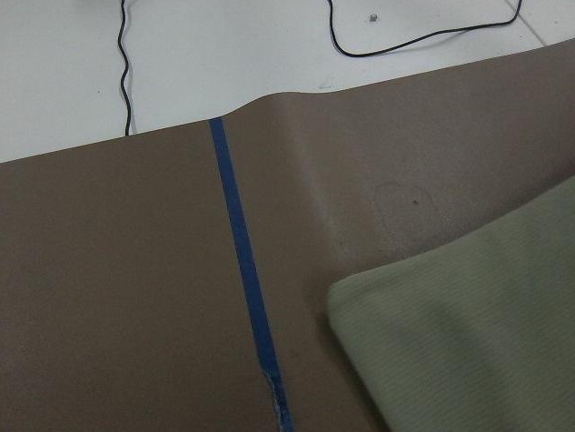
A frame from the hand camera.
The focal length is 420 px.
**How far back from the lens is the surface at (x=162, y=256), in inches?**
The surface at (x=162, y=256) sits about 10.9 inches away.

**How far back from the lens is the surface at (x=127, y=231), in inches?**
The surface at (x=127, y=231) sits about 11.3 inches away.

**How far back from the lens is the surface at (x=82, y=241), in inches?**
The surface at (x=82, y=241) sits about 11.2 inches away.

